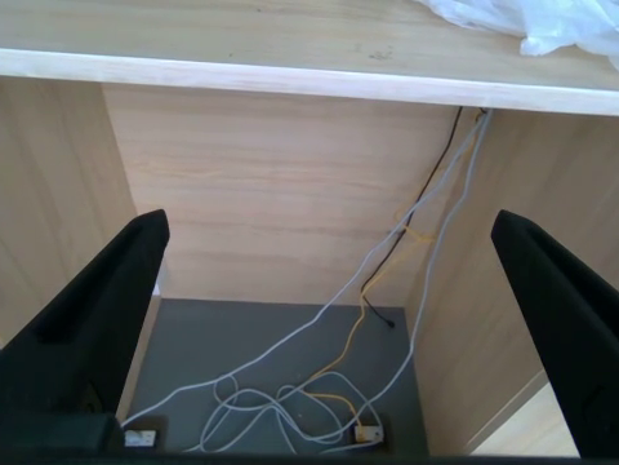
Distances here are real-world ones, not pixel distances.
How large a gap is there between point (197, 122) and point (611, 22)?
2.267 ft

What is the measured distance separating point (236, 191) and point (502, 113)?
555mm

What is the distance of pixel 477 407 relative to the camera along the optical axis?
807 millimetres

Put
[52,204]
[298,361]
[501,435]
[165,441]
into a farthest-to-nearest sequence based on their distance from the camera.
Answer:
[298,361] → [165,441] → [501,435] → [52,204]

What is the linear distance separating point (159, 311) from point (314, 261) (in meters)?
0.473

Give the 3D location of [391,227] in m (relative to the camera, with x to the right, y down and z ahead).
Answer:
(0.200, -0.008, 1.049)

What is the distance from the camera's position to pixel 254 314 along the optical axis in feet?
4.001

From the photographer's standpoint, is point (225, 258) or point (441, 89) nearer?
point (441, 89)

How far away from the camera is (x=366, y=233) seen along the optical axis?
106.0 cm

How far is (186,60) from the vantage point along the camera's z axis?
0.961ft

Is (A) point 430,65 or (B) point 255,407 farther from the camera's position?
(B) point 255,407

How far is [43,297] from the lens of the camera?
0.657m

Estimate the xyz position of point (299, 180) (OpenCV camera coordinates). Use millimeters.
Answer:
(-20, -111, 948)

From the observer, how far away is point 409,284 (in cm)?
119.3

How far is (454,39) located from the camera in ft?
1.157

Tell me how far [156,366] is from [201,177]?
0.525 metres

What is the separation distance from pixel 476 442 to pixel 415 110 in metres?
0.638

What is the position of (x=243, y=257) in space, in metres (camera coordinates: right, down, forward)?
(-0.170, 0.069, 1.119)

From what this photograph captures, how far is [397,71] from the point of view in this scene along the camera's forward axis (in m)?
0.301

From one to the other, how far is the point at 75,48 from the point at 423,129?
0.692 m

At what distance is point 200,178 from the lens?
0.943 m

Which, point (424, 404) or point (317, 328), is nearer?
point (424, 404)

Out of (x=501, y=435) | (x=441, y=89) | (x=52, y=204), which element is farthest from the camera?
(x=501, y=435)
